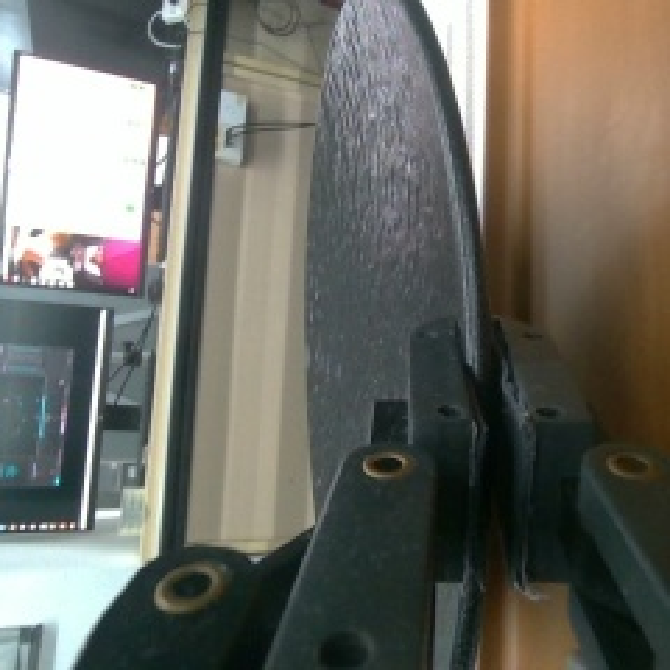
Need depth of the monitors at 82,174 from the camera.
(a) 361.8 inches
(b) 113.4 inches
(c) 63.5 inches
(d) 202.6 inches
(c) 63.5 inches
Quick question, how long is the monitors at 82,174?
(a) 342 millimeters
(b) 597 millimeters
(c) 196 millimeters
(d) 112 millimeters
(b) 597 millimeters
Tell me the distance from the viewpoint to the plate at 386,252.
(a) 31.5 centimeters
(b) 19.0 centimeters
(b) 19.0 centimeters
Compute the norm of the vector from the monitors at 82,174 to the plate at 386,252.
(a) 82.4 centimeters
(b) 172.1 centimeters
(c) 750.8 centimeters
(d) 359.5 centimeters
(b) 172.1 centimeters
